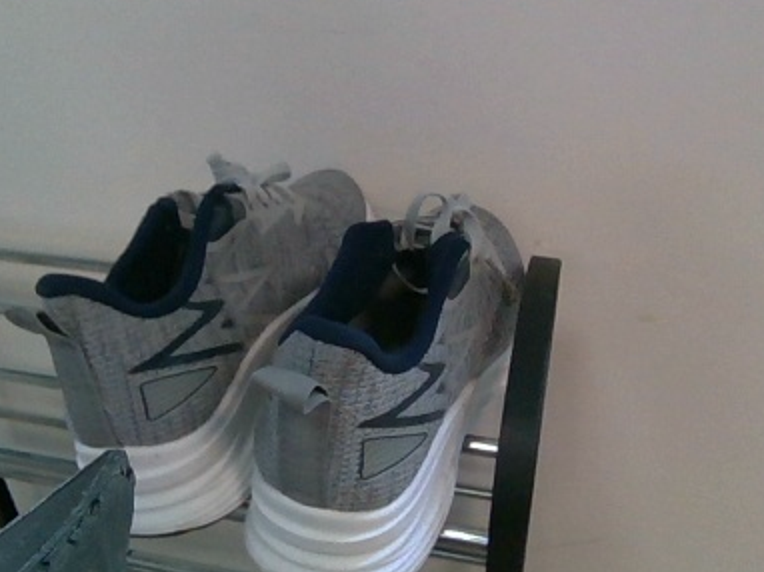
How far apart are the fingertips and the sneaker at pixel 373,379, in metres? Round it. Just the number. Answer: 0.19
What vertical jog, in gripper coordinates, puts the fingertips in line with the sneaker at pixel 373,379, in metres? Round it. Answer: down: 0.10
